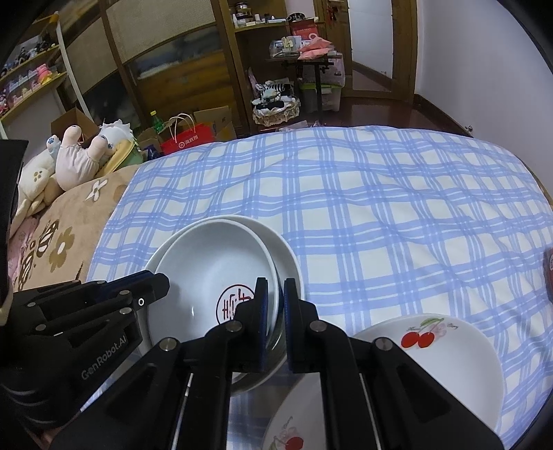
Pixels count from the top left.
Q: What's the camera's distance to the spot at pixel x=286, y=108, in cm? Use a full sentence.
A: Measured from the camera, the spot at pixel x=286, y=108 is 102.5 cm away.
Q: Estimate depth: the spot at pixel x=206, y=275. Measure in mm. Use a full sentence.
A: In camera coordinates, the spot at pixel x=206, y=275 has a depth of 161 mm.
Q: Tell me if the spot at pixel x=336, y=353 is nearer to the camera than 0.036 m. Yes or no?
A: no
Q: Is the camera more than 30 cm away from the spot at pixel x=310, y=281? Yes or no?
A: no
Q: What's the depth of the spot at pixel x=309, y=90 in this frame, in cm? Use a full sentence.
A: Seen from the camera, the spot at pixel x=309, y=90 lies at a depth of 120.0 cm.
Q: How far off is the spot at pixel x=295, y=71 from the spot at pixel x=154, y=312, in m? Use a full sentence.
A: distance from the spot at pixel x=154, y=312 to the spot at pixel x=295, y=71 is roughly 1.562 m
